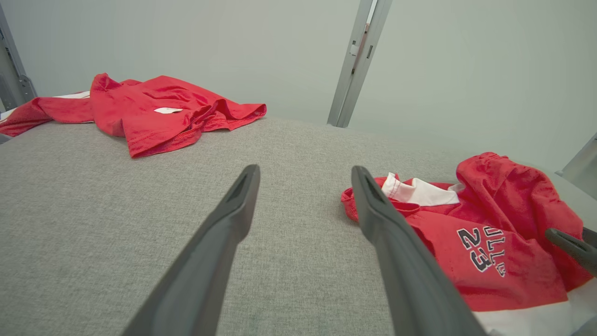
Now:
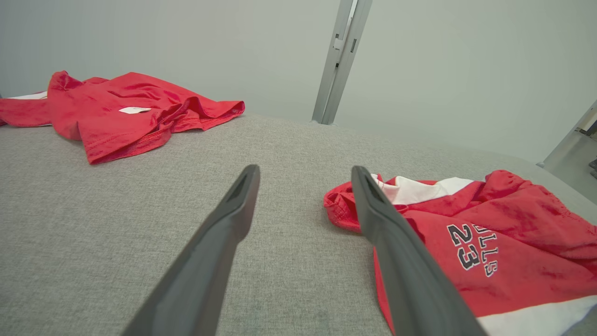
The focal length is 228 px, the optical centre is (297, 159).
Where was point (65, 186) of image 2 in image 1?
[111, 177]
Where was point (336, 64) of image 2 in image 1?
[352, 70]
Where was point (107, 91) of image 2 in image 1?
[142, 93]
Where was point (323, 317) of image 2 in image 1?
[344, 300]
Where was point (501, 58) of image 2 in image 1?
[518, 64]
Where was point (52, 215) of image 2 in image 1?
[101, 201]
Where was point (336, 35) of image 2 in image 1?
[353, 42]
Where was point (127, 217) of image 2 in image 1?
[167, 205]
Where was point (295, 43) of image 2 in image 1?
[313, 49]
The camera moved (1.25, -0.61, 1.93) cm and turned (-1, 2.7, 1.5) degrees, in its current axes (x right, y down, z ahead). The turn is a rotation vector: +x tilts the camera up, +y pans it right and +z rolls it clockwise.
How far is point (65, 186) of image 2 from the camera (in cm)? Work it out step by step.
In image 1: (111, 177)
Lens distortion: too large to triangulate
Depth by eye ~ 20.4 cm
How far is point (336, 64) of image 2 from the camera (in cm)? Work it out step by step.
In image 1: (352, 70)
Lens distortion: small
Without the rotation = (352, 70) rotated by (1, -2.7, -1.5) degrees = (339, 65)
Parallax in x = 339 - 336 = 3 px, too small to triangulate
Depth by eye ~ 66.3 cm
